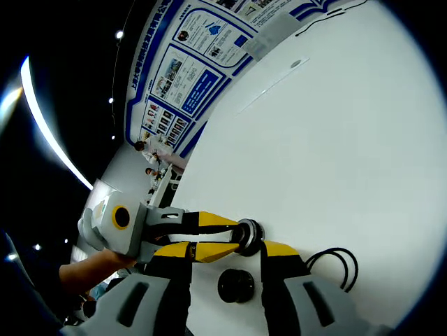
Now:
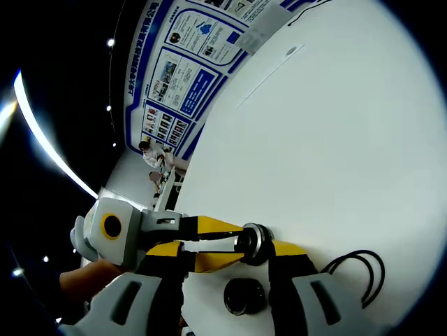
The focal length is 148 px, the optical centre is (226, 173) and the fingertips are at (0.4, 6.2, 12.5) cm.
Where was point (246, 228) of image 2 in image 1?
[240, 223]
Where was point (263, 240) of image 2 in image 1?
[255, 234]
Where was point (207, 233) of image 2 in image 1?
[207, 226]
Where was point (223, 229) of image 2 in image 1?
[221, 223]
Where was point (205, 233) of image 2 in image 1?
[205, 226]
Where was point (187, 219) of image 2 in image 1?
[189, 214]
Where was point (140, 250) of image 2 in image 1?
[144, 242]
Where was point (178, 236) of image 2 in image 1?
[180, 230]
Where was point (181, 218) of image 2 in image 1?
[184, 213]
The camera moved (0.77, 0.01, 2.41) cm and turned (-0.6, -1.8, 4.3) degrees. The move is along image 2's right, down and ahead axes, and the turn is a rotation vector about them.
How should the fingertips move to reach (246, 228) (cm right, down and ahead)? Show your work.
Match in image 1: (240, 223)
Lens distortion: small
Corrected for the turn = (240, 223) rotated by (0.6, 1.8, -4.3) degrees = (248, 220)
Shift in y = 220 - 228 = -8 px, too small to triangulate
Estimated depth ~ 13.8 cm
Right of the camera ~ 1.9 cm
Down from the camera ~ 5.4 cm
From the fingertips = (right, down, depth) - fingertips = (1.9, 5.4, 13.8) - (0.4, 6.2, 12.5) = (1.5, -0.8, 1.3) cm
Between the fingers? maybe
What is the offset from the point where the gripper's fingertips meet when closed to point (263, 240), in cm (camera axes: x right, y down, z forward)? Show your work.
Match in image 1: (255, 234)
Lens distortion: too large to triangulate
Estimated depth ~ 12.0 cm
Right of the camera ~ 3.3 cm
Down from the camera ~ 6.0 cm
From the fingertips = (right, down, depth) - fingertips = (3.3, 6.0, 12.0) - (0.4, 6.2, 12.5) = (2.9, -0.2, -0.5) cm
Between the fingers? maybe
